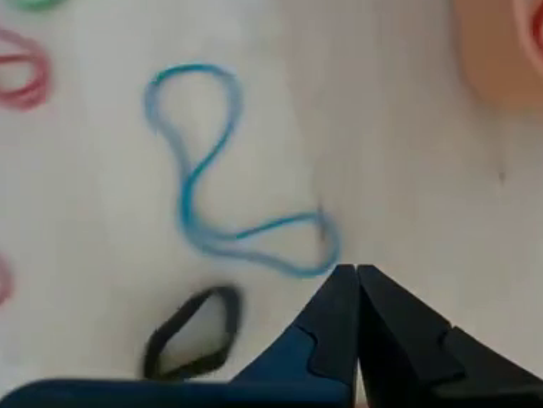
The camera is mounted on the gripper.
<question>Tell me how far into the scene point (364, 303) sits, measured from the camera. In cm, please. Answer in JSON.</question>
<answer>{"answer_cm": 8.5}</answer>
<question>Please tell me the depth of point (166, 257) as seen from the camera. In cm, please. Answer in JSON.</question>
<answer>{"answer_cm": 21.6}</answer>
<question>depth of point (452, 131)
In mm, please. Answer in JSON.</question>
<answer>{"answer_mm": 211}</answer>
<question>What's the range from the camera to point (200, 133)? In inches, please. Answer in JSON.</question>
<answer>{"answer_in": 8.4}</answer>
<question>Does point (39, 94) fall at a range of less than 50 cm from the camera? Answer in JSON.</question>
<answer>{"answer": true}</answer>
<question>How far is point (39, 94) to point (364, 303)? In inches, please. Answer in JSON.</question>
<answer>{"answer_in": 7.5}</answer>
